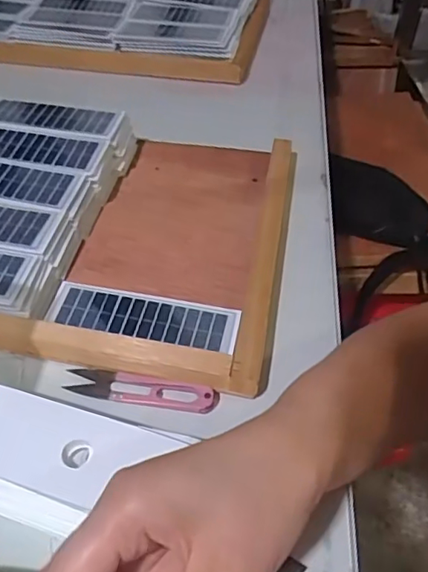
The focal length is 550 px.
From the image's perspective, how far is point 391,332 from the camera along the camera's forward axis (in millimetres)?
361

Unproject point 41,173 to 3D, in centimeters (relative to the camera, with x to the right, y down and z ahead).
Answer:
(-15.5, -10.1, 48.6)

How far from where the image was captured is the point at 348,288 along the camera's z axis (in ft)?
2.807

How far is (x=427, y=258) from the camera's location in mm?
798

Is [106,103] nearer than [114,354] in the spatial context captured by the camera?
No

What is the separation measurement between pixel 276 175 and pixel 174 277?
0.548 ft

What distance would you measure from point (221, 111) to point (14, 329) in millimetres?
448

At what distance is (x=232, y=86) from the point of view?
0.701 metres

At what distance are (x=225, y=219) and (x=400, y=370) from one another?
0.746 feet

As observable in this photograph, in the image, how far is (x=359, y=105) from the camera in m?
1.105

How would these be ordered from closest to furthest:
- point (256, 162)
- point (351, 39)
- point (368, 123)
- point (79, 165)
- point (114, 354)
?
point (114, 354)
point (79, 165)
point (256, 162)
point (368, 123)
point (351, 39)

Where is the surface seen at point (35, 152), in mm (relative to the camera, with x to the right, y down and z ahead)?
(-167, -124, 505)

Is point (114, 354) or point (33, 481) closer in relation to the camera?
point (33, 481)

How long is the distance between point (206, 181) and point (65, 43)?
0.345m

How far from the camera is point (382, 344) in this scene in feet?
1.149

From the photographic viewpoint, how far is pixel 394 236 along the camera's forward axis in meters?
0.810

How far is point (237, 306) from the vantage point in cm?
43.0

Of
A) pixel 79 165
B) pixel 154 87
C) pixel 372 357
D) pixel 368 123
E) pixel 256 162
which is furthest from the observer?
pixel 368 123

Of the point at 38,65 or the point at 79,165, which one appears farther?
the point at 38,65

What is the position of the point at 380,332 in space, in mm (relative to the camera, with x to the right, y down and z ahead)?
(103, 29, 360)

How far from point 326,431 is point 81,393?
0.630 feet

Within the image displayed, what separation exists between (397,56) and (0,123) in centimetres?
122.4

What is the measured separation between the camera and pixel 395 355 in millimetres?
343
